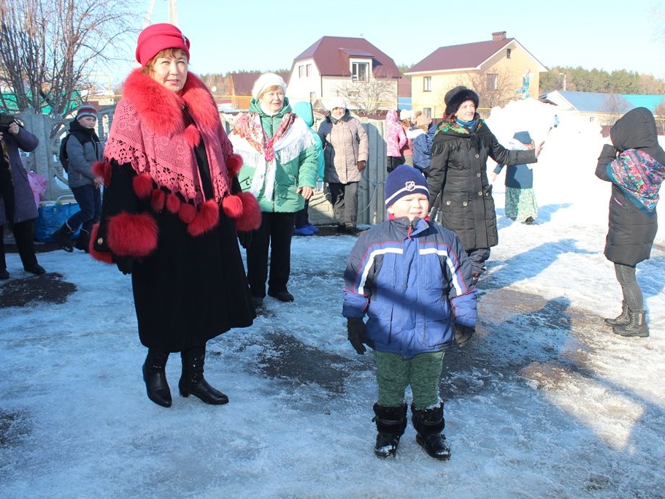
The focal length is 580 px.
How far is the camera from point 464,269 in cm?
286

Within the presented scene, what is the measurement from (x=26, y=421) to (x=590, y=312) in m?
4.71

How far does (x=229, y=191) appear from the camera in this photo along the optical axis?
10.8ft

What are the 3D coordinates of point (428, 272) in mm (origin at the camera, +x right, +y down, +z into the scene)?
(462, 109, 2818)

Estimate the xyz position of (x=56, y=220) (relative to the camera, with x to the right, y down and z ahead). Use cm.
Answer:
(-369, -39, 784)

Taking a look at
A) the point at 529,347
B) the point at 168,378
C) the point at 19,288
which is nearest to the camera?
the point at 168,378

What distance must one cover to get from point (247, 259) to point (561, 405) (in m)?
2.82

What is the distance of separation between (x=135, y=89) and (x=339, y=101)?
5.91 m

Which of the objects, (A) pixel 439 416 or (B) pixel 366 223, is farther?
(B) pixel 366 223

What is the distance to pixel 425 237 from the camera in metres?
2.83

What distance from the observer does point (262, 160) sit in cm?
502

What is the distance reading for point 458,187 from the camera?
5.02 metres

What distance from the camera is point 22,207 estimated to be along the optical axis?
19.9 feet

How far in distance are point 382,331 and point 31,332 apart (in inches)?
123

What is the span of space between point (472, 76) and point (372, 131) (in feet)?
145

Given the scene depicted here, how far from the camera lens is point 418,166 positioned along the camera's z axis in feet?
32.8

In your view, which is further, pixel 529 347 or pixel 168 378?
pixel 529 347

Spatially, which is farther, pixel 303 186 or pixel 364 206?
pixel 364 206

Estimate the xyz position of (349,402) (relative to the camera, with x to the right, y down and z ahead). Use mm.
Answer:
(102, 929, 3539)

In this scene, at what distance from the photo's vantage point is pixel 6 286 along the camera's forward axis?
227 inches

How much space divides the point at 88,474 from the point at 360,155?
21.1ft

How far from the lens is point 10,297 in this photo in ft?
17.8

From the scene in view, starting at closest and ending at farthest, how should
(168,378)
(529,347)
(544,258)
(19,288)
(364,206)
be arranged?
(168,378), (529,347), (19,288), (544,258), (364,206)
